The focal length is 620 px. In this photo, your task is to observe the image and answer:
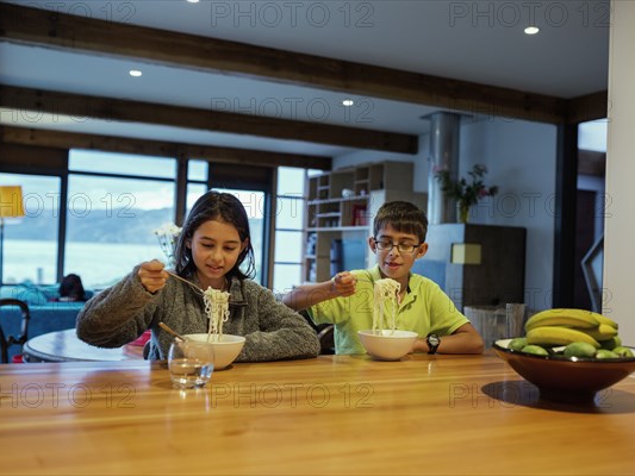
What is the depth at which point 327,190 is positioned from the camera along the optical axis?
30.7ft

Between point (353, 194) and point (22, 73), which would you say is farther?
point (353, 194)

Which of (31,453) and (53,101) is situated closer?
(31,453)

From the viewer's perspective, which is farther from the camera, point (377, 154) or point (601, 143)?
point (377, 154)

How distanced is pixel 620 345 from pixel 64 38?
3773 millimetres

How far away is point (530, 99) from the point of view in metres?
5.39

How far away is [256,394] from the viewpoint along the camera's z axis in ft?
3.72

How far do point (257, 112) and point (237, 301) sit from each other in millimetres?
5288

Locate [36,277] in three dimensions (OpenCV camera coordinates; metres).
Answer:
(-3.75, 0.53, 8.31)

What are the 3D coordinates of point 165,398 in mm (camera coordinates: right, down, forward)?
(-266, 280, 1085)

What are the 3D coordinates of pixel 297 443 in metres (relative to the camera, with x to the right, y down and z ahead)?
(-0.03, 0.29, 0.87)

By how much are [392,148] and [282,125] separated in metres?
1.37

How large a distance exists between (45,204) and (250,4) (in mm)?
5808

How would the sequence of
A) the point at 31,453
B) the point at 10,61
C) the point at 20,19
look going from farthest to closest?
the point at 10,61, the point at 20,19, the point at 31,453

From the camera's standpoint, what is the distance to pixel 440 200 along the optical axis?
5.99 m

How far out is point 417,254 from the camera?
2005mm

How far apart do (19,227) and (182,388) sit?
8.08m

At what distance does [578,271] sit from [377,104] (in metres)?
2.75

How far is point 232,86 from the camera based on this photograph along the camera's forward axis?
5.60 metres

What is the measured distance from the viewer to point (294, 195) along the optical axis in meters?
9.72

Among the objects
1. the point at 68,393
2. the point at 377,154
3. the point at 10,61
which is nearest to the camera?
the point at 68,393

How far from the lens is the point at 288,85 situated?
497 centimetres

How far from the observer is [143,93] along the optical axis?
6.07 meters
